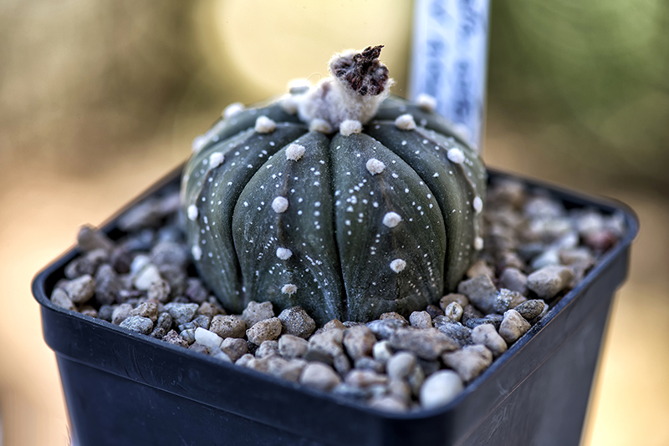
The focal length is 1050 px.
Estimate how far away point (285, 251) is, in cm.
17.3
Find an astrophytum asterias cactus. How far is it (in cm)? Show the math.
Position in the image: (333, 200)
Edge pixels: (185, 207), (483, 190)
Span in the image = √((483 - 185)² + (207 - 190)²) = 298 px
Actual span ≈ 5.1 cm
Depth = focal length · actual span / span in the image = 1050 · 5.1 / 298 = 18.0 cm
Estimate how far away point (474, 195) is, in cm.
18.5
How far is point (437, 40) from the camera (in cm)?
21.5
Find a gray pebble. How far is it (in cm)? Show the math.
Position in the image: (422, 342)
Edge pixels: (390, 338), (457, 346)
Span in the image = √((457 - 390)² + (346 - 338)²) = 67 px
Actual span ≈ 1.0 cm
Depth = focal length · actual span / span in the image = 1050 · 1.0 / 67 = 15.7 cm
